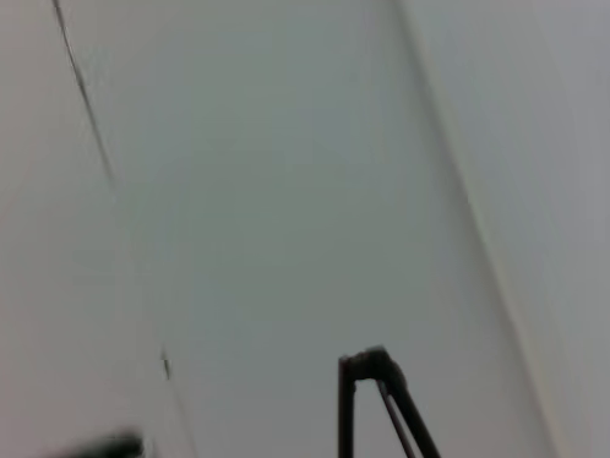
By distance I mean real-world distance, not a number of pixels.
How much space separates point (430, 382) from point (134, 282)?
334 millimetres

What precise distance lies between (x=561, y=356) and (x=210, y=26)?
0.501 metres

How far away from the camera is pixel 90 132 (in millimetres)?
762

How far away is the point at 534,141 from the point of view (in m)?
0.708

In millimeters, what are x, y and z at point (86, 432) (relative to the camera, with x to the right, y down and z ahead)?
(-217, 203, 736)

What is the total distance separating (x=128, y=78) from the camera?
0.775 m

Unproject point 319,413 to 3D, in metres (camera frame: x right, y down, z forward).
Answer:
(0.015, 0.194, 0.783)

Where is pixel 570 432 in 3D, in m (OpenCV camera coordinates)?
(0.272, 0.210, 0.781)

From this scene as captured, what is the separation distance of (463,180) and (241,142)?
25.2 cm

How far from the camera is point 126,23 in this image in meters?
0.781

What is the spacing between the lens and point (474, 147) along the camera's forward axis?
0.806m

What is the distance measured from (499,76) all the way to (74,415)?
536 millimetres

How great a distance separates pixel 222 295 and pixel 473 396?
29.4 cm

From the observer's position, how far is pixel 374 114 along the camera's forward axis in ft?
2.695

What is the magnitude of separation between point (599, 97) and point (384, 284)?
0.983 feet

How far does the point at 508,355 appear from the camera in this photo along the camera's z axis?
827 millimetres

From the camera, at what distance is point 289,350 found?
78.3cm

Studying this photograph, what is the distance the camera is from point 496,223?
807 mm
